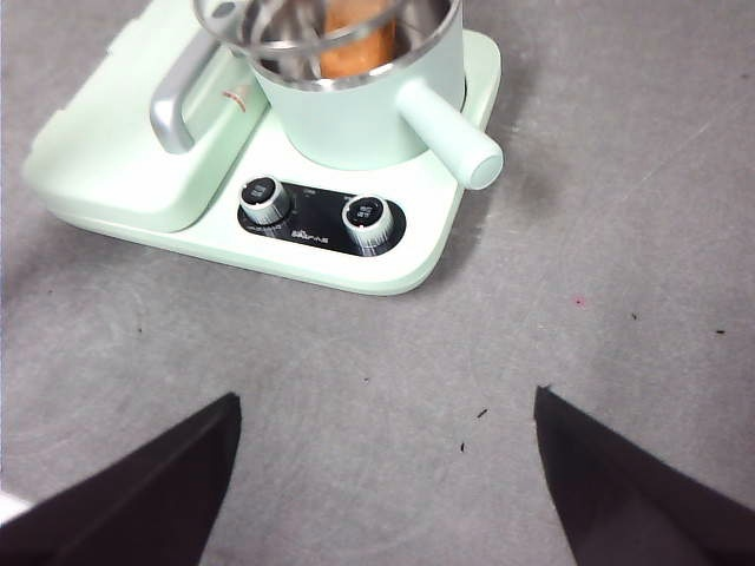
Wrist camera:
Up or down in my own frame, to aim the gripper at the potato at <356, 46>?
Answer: up
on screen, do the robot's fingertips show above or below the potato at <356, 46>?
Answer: below
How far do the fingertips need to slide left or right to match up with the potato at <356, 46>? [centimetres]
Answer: left: 2.1 centimetres
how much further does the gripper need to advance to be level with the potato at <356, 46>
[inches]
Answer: 11.6 inches
